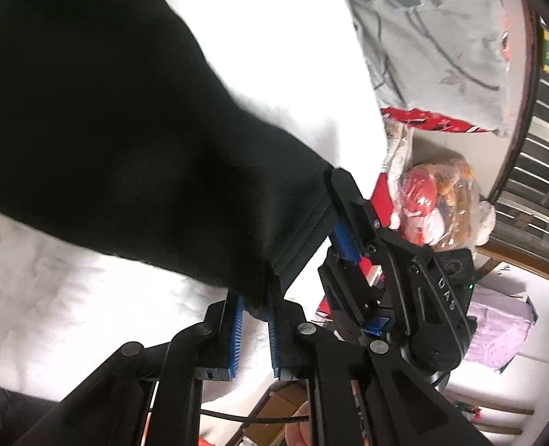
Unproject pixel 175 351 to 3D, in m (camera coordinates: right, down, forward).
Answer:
(-0.031, 0.041, 0.062)

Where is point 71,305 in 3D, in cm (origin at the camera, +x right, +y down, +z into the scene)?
(-12.3, 5.2, 9.7)

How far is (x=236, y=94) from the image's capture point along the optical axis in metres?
0.139

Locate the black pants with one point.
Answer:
[111, 143]

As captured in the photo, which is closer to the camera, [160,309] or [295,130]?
[160,309]

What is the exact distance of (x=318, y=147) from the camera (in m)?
0.229

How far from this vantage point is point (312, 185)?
16.2cm

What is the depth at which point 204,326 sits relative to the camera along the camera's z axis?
80mm

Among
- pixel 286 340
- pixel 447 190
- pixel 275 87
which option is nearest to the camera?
pixel 286 340

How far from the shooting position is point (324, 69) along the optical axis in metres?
0.203

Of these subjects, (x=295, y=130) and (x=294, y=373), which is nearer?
(x=294, y=373)

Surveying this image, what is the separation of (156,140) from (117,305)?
10.9cm

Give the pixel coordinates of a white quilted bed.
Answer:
(35, 295)

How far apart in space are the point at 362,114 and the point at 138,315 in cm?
35.6

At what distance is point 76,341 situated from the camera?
0.101 meters

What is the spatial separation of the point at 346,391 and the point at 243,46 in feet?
0.614

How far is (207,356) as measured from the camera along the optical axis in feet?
0.218

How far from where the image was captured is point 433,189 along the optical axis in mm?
684

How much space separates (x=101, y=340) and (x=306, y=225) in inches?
6.67
